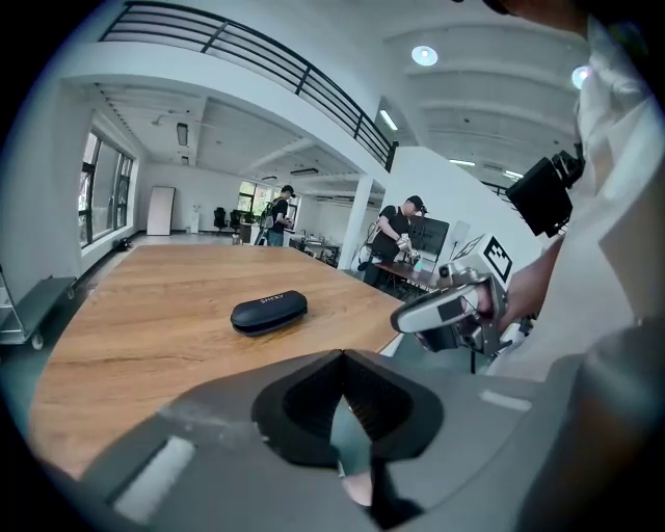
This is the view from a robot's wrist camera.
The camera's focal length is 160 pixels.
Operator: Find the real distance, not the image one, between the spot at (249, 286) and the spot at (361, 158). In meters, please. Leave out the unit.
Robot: 3.25
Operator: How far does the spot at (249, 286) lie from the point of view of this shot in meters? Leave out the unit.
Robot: 0.44
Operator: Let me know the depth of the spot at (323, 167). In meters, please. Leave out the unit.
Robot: 3.31
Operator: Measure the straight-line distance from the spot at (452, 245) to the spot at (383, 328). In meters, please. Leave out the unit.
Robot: 3.14
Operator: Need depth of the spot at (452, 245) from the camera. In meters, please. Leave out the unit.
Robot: 2.63
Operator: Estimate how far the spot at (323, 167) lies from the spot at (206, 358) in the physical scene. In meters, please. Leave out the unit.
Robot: 4.03
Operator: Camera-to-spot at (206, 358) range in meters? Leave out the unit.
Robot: 0.19
